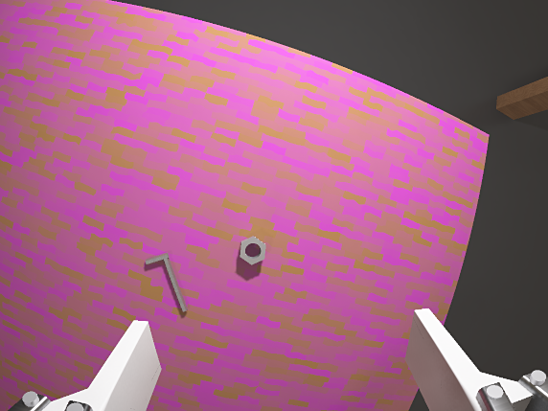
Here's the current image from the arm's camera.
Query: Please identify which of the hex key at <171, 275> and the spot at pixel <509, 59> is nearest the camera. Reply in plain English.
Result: Of the spot at pixel <509, 59> and the hex key at <171, 275>, the one nearer the lens is the hex key at <171, 275>.
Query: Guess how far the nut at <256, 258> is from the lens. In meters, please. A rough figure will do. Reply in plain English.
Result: The nut at <256, 258> sits 0.4 m from the camera.
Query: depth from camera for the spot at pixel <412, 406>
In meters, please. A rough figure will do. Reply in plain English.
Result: Along the camera's viewing axis, the spot at pixel <412, 406> is 1.3 m out.
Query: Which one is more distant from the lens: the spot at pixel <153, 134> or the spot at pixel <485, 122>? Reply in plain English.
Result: Ranking the spot at pixel <153, 134> and the spot at pixel <485, 122> by depth, the farther comes out as the spot at pixel <485, 122>.
